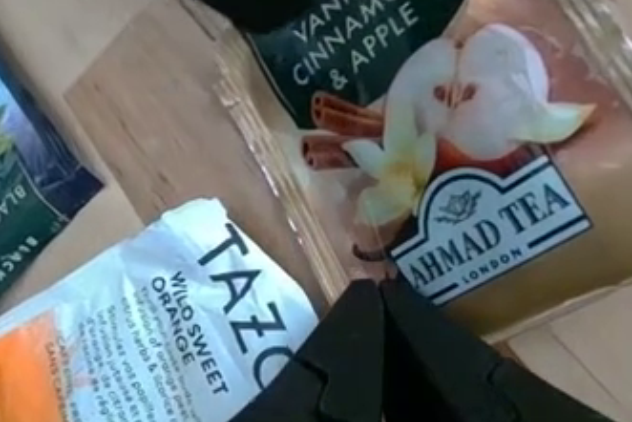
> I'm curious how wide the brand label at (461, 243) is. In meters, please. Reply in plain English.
To grasp the brand label at (461, 243), the gripper must open about 0.019 meters.
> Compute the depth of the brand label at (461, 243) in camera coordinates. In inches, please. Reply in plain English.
From where the picture was taken, the brand label at (461, 243) is about 4.2 inches away.
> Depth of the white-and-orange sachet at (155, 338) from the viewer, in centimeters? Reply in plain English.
The range from the camera to the white-and-orange sachet at (155, 338) is 12.1 centimeters.
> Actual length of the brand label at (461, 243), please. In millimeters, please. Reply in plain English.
End to end, the brand label at (461, 243) spans about 31 millimeters.
